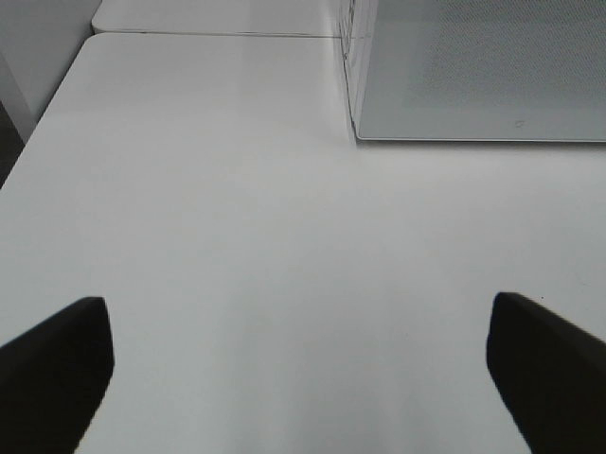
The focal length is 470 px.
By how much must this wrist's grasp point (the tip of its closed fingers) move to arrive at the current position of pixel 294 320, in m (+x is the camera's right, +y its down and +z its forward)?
(-0.006, 0.065, 0.278)

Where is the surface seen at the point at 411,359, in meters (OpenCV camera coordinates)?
(0.089, 0.123, 0.377)

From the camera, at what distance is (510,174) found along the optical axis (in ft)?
1.703

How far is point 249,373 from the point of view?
0.367 m

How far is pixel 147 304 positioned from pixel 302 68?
1.310 feet

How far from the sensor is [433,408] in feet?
1.156

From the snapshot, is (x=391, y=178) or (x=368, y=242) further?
(x=391, y=178)

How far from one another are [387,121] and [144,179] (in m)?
0.273

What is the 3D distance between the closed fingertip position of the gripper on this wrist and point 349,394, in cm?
26.4

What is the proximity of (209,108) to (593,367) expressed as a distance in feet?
1.837

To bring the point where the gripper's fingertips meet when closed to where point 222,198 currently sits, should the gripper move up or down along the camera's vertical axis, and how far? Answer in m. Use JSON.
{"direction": "up", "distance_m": 0.040}

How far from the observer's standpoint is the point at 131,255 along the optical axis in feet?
1.446

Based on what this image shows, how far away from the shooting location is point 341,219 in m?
0.474

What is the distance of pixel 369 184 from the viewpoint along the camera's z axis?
0.508 metres

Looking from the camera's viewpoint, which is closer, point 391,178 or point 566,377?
point 566,377

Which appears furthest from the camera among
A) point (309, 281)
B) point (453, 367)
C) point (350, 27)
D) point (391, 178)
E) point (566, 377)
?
point (350, 27)

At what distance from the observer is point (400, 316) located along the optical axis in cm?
40.3

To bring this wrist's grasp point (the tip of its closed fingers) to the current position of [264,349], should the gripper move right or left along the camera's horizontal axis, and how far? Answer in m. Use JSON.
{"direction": "left", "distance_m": 0.029}

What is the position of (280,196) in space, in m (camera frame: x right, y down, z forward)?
(-0.022, -0.011, 0.495)

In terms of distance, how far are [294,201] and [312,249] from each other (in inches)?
2.53

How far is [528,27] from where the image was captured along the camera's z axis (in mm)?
440

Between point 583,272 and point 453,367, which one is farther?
point 583,272

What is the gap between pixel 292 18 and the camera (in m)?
0.756

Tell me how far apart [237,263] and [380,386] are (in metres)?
0.165

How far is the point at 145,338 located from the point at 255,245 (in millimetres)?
127

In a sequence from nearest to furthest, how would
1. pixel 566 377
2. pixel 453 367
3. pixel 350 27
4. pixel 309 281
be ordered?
pixel 566 377
pixel 453 367
pixel 309 281
pixel 350 27

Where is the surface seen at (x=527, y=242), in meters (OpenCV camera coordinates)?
(0.220, 0.035, 0.457)
